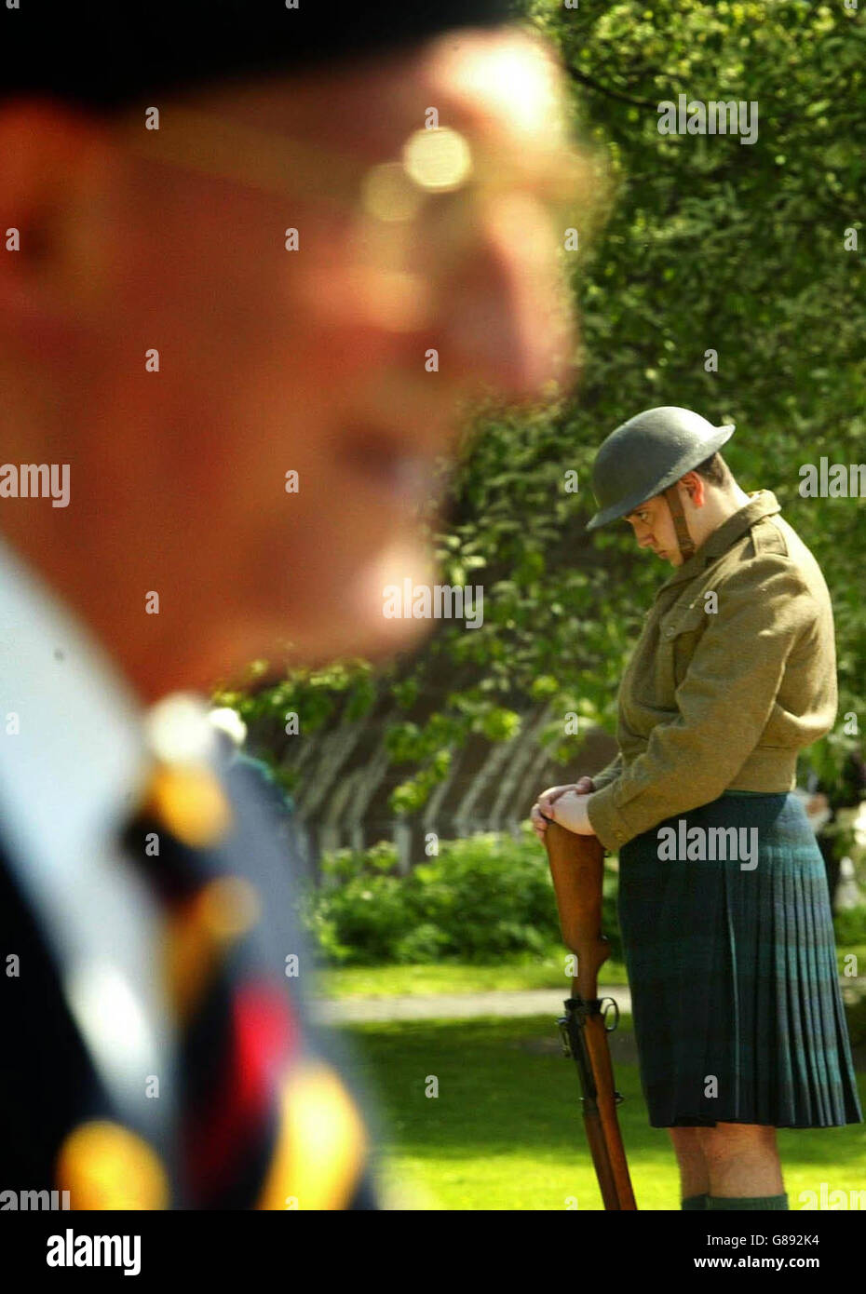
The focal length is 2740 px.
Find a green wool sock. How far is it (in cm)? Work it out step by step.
Position in the image: (747, 1203)
Endpoints: (707, 1203), (787, 1203)
Span in the image = 787 - 707 = 80 px
Physical span ≈ 14.1 cm
Distance from the camera = focal length × physical span / span in the image = 2740 × 14.1 / 80 = 482.9 cm
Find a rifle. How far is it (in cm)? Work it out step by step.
Position in the image: (587, 1004)
Endpoints: (556, 822), (614, 1206)
Span in the image = √((614 - 556)² + (1206 - 822)²) = 388 px
Physical span ≈ 69.3 cm
Distance from the camera = focal length × physical span / span in the image = 2740 × 69.3 / 388 = 489.4 cm
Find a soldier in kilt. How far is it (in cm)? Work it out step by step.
Position in the image: (720, 815)
Endpoints: (694, 413), (746, 1203)
Span in the image = √((746 - 694)² + (1203 - 413)²) = 792 px
Physical span ≈ 140.8 cm
Distance from the camera = focal length × physical span / span in the image = 2740 × 140.8 / 792 = 487.1 cm
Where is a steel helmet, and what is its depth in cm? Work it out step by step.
Position in the image: (650, 458)
Endpoints: (587, 526), (704, 418)
Span in the image = √((704 - 587)² + (526 - 418)²) = 159 px
Physical span ≈ 28.8 cm
Distance from the camera = focal length × physical span / span in the image = 2740 × 28.8 / 159 = 496.3 cm
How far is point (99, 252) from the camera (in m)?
2.344
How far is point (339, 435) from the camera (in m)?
2.404
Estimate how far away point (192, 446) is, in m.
2.372
